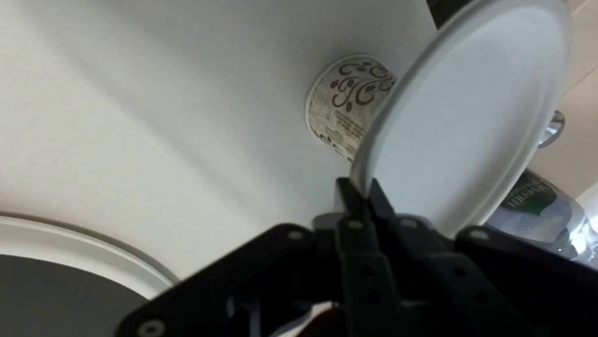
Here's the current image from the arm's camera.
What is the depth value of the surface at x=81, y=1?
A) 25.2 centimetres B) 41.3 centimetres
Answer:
A) 25.2 centimetres
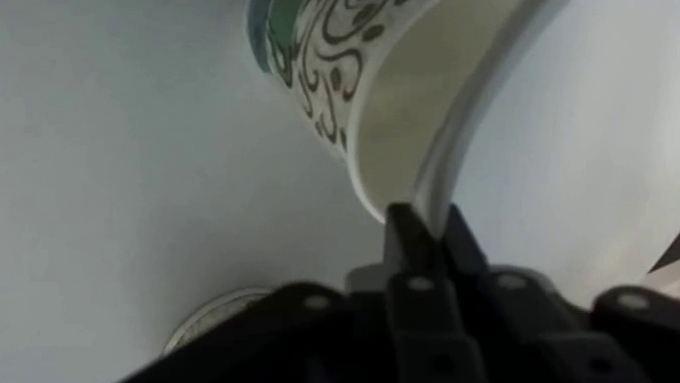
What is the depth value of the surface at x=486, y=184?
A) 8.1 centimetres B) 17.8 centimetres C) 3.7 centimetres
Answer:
B) 17.8 centimetres
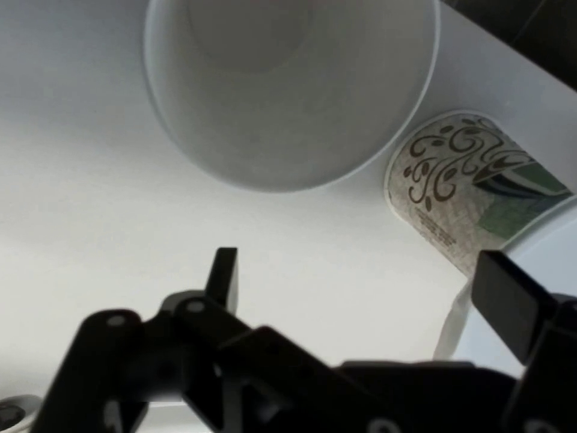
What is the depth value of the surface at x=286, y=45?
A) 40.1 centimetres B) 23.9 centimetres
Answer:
B) 23.9 centimetres
